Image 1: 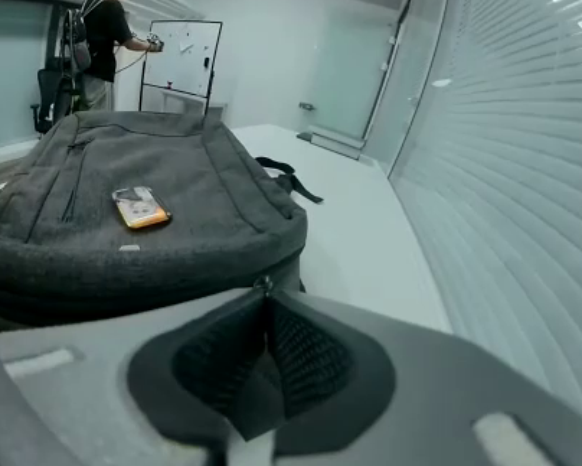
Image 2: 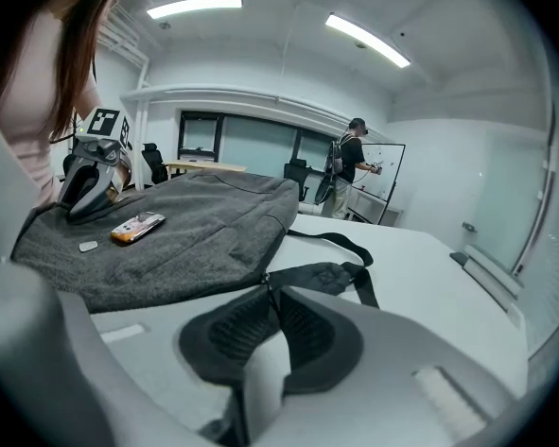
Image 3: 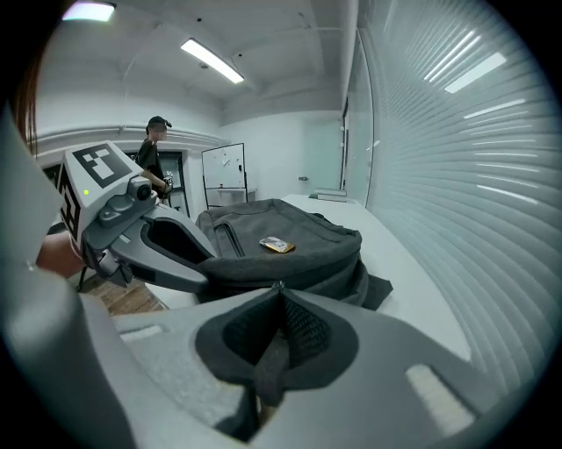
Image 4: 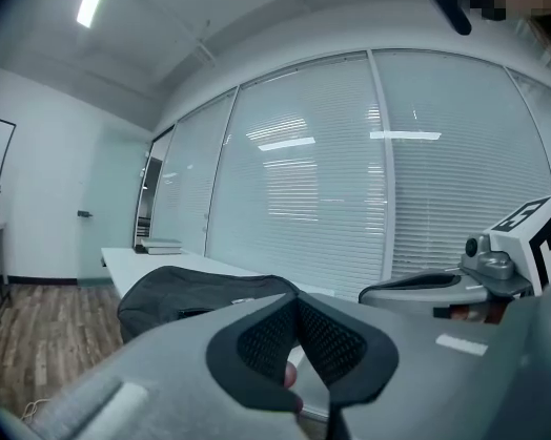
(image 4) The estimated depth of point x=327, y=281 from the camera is 2.3 feet.
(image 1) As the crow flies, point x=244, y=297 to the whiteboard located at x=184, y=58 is 10.3 feet.
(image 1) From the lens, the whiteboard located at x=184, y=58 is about 6.4 feet away.
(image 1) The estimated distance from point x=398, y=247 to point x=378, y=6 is 10.5 feet.
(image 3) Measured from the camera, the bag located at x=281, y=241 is 0.9 feet away.
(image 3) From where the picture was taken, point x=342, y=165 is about 8.4 feet away.
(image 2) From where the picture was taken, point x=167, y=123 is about 6.8 feet away.
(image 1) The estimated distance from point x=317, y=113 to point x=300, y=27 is 4.0 feet.
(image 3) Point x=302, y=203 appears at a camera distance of 2.8 feet.
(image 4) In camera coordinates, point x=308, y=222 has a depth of 2.5 feet.
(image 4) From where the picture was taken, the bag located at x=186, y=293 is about 1.3 feet away.
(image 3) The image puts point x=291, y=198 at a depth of 3.3 feet.
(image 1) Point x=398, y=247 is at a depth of 1.2 feet.
